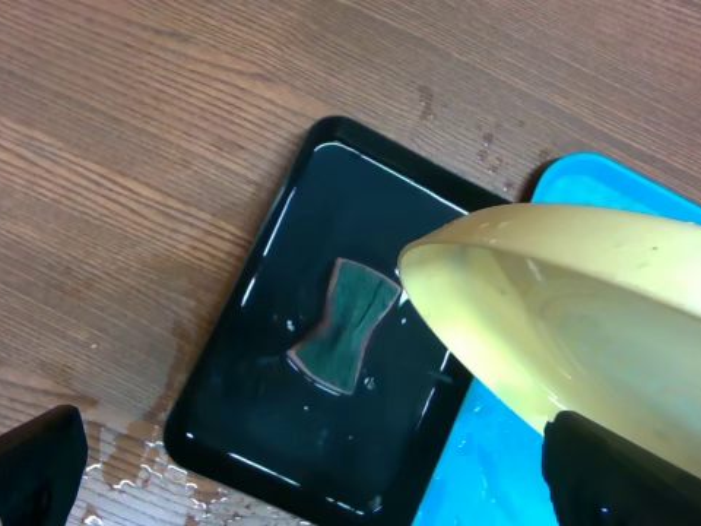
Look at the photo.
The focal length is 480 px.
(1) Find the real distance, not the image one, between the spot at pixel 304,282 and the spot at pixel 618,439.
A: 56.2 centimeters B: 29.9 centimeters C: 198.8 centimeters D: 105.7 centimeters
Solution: B
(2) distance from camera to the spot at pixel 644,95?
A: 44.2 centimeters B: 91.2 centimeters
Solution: A
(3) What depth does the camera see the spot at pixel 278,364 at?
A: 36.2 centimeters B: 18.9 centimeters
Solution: A
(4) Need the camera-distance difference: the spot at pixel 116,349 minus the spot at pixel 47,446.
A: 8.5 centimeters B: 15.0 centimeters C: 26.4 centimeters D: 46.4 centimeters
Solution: C
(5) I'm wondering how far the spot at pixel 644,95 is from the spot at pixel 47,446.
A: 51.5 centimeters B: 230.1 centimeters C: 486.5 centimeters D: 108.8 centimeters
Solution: A
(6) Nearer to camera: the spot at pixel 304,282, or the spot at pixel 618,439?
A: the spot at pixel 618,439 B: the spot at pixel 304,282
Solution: A
